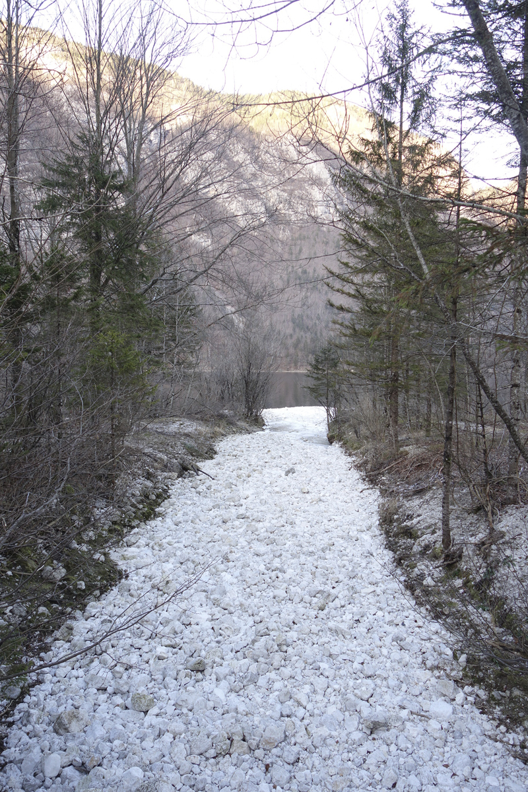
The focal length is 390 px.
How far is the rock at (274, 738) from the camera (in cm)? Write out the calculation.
Opposite edges: (260, 739), (283, 739)
Real size ~ 13.5 cm
Size in the image = 283 - 260 = 23 px
Distance from the camera = focal length * real size / size in the image = 390 * 13.5 / 23 = 228.9 cm
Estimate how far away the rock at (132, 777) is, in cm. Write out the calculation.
Opposite edges: (117, 791), (141, 769)
Real size ~ 16.2 cm
Size in the image = sqrt((141 - 117)**2 + (791 - 769)**2) = 33 px
Distance from the camera = focal length * real size / size in the image = 390 * 16.2 / 33 = 191.5 cm
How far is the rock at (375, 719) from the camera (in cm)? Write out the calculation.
Opposite edges: (362, 720), (389, 720)
Real size ~ 15.8 cm
Size in the image = 389 - 362 = 27 px
Distance from the camera = focal length * real size / size in the image = 390 * 15.8 / 27 = 228.2 cm
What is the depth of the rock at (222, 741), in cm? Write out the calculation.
Opposite edges: (223, 731), (223, 755)
Real size ~ 13.3 cm
Size in the image = 755 - 731 = 24 px
Distance from the camera = focal length * real size / size in the image = 390 * 13.3 / 24 = 216.1 cm
